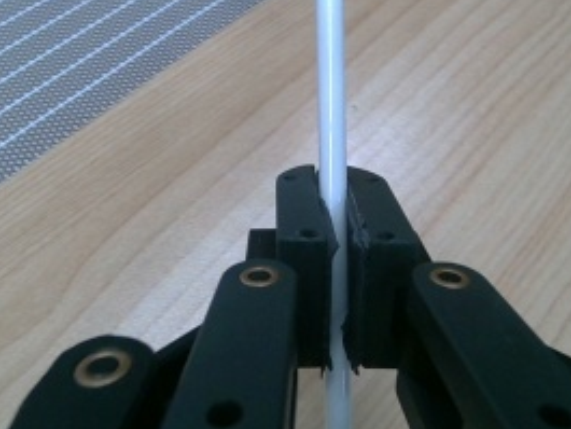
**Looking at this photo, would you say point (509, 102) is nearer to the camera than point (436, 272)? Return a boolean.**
false

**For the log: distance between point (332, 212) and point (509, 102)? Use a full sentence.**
The actual distance between point (332, 212) and point (509, 102) is close to 120 mm.

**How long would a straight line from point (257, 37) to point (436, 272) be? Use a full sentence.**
Measured point to point, point (257, 37) and point (436, 272) are 142 mm apart.

